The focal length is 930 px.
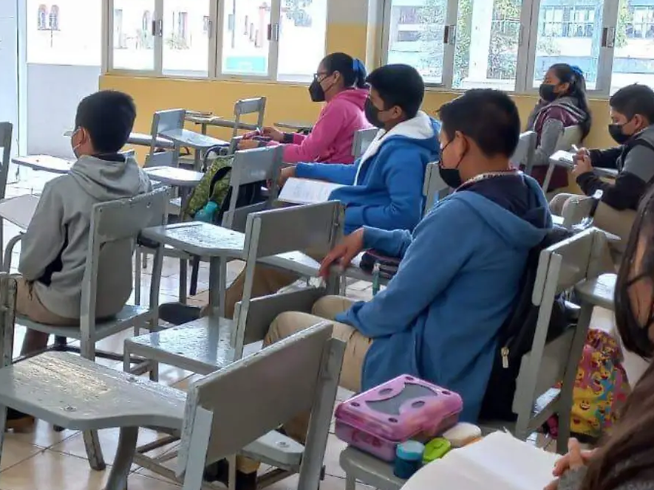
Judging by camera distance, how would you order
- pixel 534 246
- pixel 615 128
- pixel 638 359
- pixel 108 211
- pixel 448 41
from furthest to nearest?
pixel 448 41, pixel 615 128, pixel 108 211, pixel 534 246, pixel 638 359

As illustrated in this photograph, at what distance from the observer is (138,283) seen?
12.2 ft

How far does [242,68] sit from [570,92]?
2758mm

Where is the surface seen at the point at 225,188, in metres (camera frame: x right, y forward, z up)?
(-0.44, 4.02, 0.25)

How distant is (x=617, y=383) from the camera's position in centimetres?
288

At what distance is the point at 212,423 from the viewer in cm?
118

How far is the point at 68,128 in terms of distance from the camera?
874cm

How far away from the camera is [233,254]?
2.73 m

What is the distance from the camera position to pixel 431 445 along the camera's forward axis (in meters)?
1.60

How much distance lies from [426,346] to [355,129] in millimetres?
2411

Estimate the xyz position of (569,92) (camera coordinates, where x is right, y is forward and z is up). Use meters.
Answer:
(1.49, 5.93, 0.95)

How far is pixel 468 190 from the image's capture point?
2.17m

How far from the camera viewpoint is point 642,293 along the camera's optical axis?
1.06m

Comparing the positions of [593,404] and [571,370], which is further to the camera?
[593,404]

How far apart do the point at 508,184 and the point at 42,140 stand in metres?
7.54

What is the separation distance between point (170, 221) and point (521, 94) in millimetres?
3209

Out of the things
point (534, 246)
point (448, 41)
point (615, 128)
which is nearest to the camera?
point (534, 246)

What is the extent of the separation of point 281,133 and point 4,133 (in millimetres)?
1547

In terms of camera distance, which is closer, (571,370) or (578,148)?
(571,370)

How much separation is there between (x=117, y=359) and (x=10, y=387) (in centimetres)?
185

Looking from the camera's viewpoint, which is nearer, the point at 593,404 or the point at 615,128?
the point at 593,404

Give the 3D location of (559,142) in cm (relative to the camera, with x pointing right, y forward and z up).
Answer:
(140, 579, 62)

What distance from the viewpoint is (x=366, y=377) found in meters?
2.26
